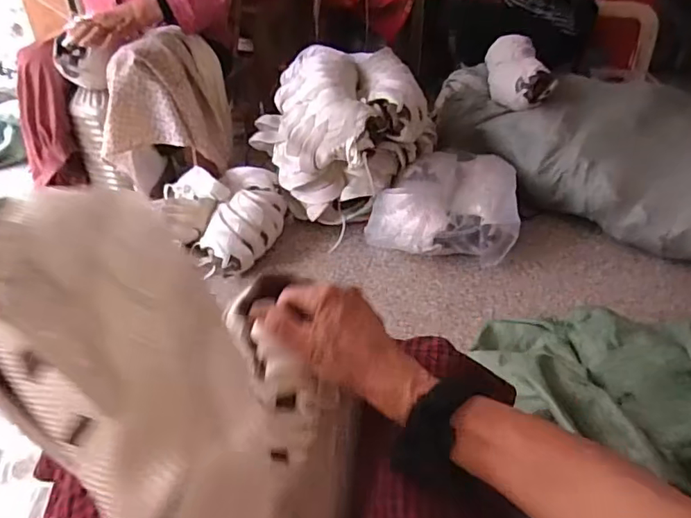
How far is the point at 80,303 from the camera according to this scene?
268 mm

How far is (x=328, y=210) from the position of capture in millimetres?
1318

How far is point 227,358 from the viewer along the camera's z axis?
0.273 metres

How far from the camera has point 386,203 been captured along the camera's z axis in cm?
125.5

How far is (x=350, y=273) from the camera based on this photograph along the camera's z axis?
126.6 centimetres

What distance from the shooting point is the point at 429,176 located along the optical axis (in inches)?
50.99

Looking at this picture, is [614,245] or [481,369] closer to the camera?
[481,369]

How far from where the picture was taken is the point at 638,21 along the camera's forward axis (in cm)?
180.5

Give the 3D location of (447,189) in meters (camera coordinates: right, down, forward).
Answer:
(0.247, -0.166, 1.260)

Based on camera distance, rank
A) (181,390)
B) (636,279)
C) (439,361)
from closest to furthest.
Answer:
(181,390) < (439,361) < (636,279)

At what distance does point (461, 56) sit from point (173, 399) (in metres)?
1.644

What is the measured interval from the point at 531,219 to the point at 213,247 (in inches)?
32.05

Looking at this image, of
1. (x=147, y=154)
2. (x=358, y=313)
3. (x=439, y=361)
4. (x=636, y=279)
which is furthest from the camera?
(x=147, y=154)

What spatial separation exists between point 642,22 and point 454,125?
0.925 m

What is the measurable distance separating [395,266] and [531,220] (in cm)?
41.2

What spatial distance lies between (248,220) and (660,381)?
0.878m

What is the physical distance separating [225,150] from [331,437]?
1.120 metres

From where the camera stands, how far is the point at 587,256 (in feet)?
4.098

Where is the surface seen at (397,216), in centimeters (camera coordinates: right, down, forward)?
(12.5, -9.8, 123.0)

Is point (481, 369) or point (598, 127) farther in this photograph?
point (598, 127)

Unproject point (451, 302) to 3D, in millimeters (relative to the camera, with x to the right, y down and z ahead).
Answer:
(240, 98, 1168)

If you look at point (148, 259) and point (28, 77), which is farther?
point (28, 77)

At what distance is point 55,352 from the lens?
0.867 feet
